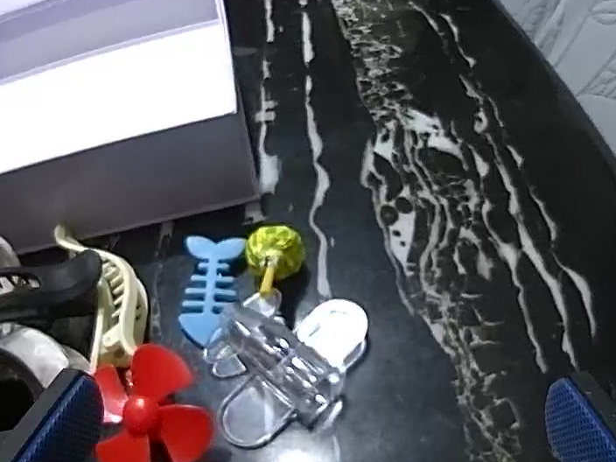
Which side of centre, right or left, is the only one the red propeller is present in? Left
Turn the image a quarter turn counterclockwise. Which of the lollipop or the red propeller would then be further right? The red propeller
